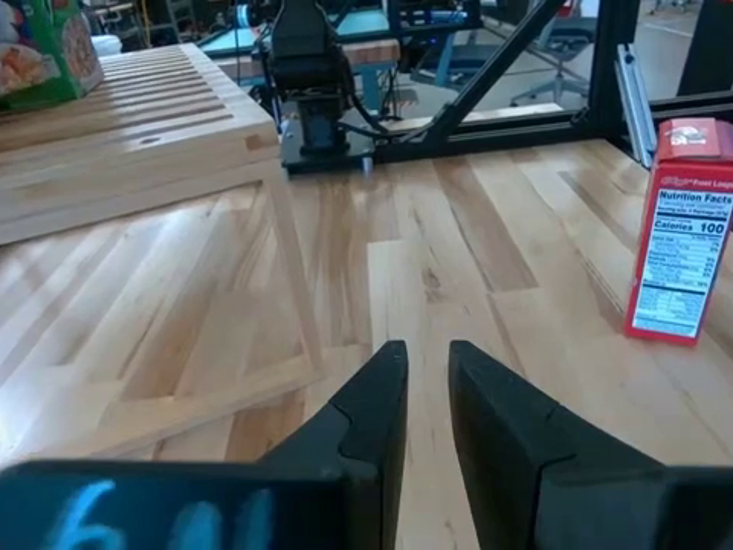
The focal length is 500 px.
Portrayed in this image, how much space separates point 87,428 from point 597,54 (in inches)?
24.80

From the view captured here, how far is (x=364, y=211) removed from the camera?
0.523 meters

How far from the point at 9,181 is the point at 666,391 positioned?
0.343 meters

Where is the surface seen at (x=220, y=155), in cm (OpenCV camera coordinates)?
(-6.8, -5.6, 23.4)

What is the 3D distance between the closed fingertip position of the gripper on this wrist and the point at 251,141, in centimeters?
16.7

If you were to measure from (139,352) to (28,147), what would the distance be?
17.3 centimetres

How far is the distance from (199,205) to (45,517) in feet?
1.908

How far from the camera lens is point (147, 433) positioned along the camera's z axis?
295 millimetres

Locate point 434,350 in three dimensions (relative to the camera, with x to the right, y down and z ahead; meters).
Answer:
(0.046, 0.051, 0.331)

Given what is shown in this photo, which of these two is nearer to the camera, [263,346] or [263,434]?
[263,434]

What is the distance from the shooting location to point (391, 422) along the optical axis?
0.068 meters

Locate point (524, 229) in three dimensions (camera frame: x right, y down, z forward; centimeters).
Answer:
(14.6, -4.2, 45.1)

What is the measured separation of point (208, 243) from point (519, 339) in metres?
0.323

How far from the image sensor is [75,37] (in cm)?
34.5

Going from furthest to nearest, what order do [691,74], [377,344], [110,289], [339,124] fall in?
[691,74] → [339,124] → [110,289] → [377,344]

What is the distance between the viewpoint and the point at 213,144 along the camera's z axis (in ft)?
0.756

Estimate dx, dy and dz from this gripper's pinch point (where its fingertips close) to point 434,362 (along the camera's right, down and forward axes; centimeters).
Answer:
(3.0, 3.7, 21.2)

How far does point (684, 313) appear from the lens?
290 mm

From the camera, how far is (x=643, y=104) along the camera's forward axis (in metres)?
0.544

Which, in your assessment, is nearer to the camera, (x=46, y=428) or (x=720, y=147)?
(x=720, y=147)

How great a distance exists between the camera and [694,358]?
294 mm

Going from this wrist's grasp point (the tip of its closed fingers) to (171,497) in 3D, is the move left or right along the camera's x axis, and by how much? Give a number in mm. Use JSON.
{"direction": "left", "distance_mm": 29}

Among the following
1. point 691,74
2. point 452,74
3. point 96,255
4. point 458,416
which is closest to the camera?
point 458,416

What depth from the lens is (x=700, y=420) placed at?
256 mm

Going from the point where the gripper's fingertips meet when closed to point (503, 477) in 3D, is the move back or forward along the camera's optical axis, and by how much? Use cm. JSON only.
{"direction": "back", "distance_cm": 3.8}

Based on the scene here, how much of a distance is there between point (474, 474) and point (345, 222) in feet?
1.424
